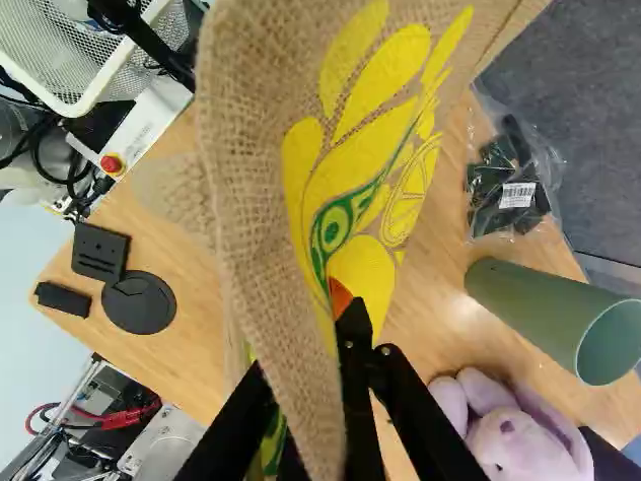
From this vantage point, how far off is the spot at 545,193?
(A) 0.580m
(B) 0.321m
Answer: (B)
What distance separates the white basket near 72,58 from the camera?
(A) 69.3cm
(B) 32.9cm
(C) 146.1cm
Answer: (B)
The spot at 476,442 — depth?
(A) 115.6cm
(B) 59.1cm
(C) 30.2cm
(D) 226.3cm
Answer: (C)
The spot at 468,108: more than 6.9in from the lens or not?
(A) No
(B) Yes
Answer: (B)
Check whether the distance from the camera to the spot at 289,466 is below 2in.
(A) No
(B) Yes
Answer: (A)
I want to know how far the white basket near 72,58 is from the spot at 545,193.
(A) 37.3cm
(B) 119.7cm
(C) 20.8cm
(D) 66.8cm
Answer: (D)
